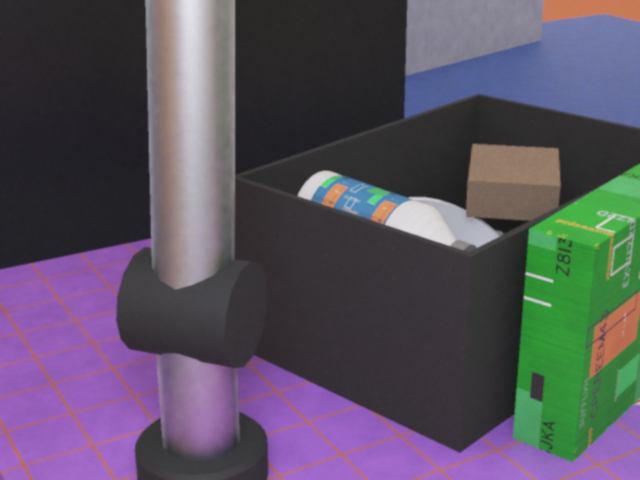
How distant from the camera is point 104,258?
1.198 m

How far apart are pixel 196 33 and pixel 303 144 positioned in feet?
3.087

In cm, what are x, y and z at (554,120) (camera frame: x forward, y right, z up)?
(113.0, 25.0, 12.7)

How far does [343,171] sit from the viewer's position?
1.045 metres

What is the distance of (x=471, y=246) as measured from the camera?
0.846 metres

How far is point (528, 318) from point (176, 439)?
281mm

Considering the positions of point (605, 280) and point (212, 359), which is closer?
point (212, 359)

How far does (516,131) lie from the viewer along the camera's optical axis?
116.7 cm

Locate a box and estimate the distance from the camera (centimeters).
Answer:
(512,182), 99.8 centimeters

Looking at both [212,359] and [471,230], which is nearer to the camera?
[212,359]

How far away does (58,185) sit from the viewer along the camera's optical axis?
4.717 feet

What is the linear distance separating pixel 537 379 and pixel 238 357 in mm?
243

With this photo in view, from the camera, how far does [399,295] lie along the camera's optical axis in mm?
837

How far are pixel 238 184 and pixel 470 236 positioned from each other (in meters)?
0.247

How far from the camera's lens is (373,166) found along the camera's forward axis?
1.078 meters

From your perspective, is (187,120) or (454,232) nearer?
(187,120)

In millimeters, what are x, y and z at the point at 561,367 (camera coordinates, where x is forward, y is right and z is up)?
(808, 184, -97)

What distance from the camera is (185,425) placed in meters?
0.763
